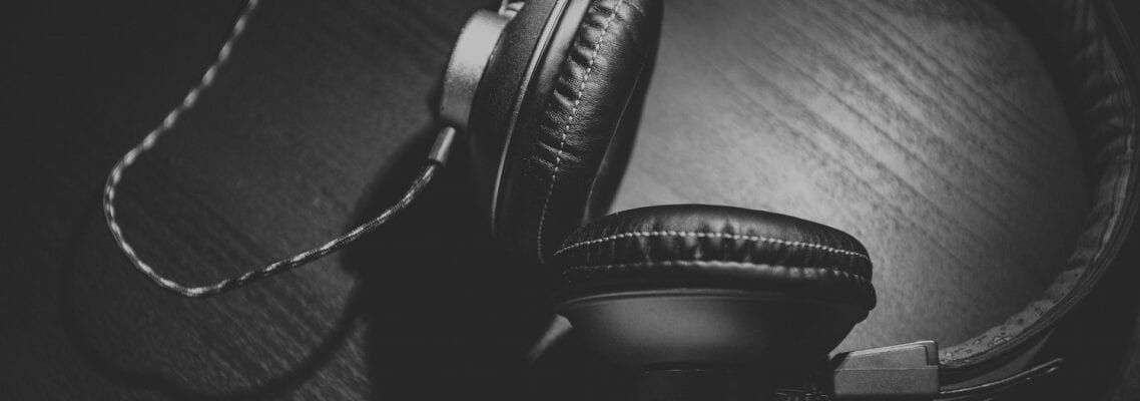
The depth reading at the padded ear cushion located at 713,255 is 18.7cm.
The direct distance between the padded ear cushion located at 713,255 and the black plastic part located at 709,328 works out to 2.0cm.
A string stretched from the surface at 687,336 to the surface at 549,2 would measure 10.1cm.
